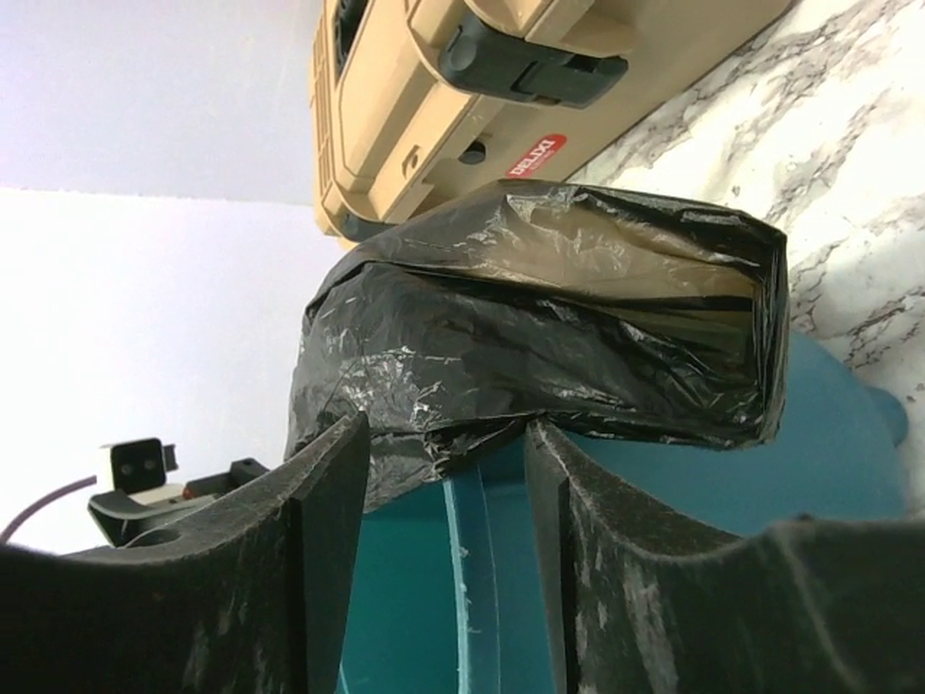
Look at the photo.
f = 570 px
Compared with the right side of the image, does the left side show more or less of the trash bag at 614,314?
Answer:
less
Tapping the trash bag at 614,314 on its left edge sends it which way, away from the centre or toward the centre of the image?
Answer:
away from the centre
